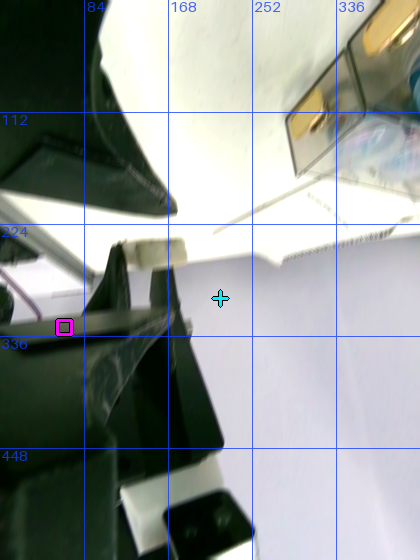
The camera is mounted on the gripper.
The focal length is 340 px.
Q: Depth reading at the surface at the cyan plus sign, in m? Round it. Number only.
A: 0.70
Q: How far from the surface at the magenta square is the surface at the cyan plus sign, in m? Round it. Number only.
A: 0.61
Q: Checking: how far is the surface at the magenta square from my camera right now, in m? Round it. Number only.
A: 0.10
